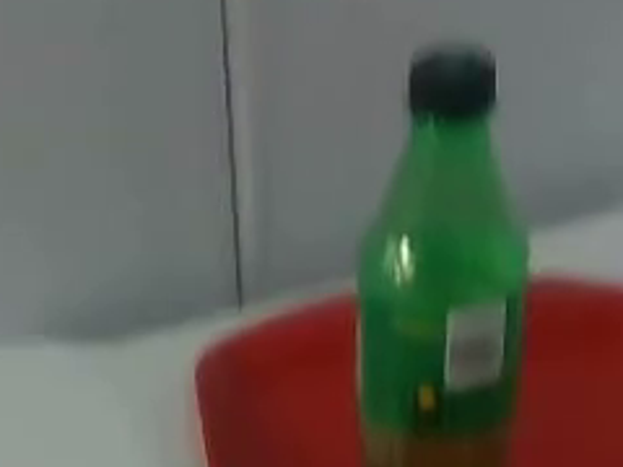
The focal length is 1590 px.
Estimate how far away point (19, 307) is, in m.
0.85
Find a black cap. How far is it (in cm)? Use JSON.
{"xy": [452, 76], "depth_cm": 54.6}
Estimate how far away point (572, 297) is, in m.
0.81
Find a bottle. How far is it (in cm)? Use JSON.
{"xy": [447, 247], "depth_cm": 56.2}
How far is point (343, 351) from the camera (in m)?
0.80
